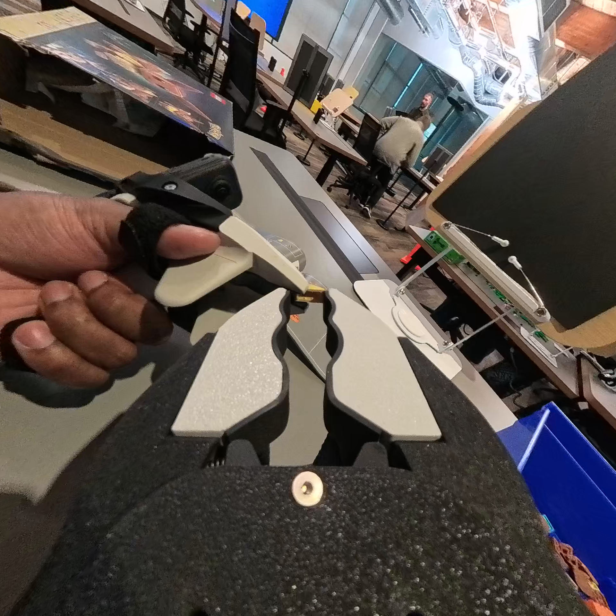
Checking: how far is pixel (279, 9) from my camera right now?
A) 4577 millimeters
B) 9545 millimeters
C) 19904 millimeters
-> A
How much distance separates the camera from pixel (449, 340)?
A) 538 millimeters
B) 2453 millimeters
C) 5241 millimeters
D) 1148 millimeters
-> A
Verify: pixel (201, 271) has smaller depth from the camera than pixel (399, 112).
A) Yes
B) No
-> A
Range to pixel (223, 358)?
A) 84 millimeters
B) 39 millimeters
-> A
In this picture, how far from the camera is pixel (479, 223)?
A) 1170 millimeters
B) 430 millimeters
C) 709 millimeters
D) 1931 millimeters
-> B
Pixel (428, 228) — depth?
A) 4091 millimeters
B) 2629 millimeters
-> A
